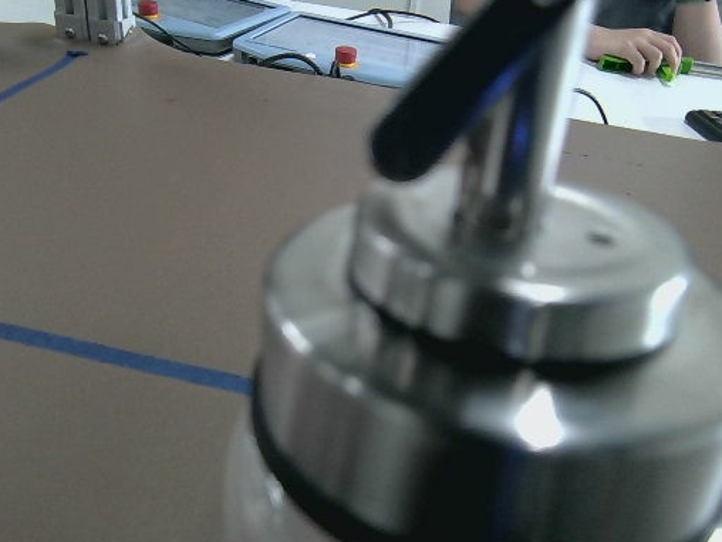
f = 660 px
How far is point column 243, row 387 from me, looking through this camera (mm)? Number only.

282

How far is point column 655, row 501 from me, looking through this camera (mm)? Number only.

162

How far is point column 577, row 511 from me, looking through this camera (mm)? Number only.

150

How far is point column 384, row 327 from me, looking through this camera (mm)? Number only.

162

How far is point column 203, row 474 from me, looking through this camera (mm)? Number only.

243

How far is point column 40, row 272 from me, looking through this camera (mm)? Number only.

332

